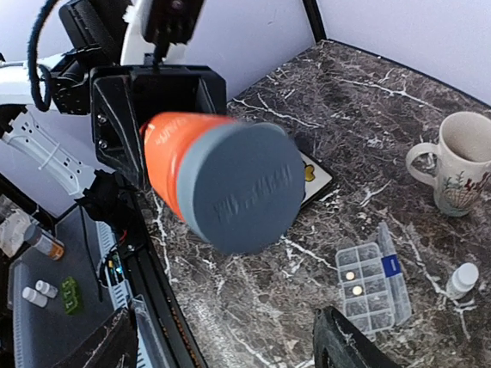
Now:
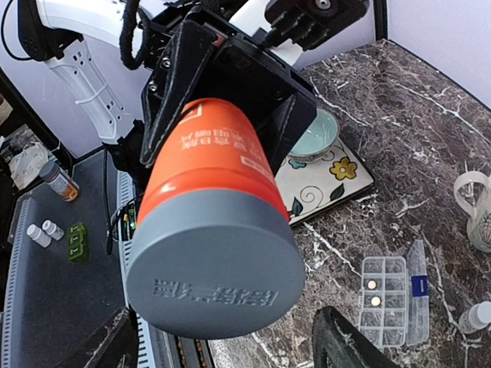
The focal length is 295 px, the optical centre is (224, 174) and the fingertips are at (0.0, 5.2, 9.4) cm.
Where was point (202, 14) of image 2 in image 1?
[100, 71]
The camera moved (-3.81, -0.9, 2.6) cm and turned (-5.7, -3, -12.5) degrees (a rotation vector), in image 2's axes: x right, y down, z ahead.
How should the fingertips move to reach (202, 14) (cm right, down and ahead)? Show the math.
In image 1: (100, 71)
Lens distortion: too large to triangulate
Depth ≈ 16.4 cm
Right of the camera ≈ -1.3 cm
Down from the camera ≈ -9.9 cm
From the fingertips = (right, down, depth) - fingertips = (-1.3, -9.9, 16.4) - (0.0, 5.2, 9.4) = (-1.3, -15.1, 7.0) cm
Between the fingers? no
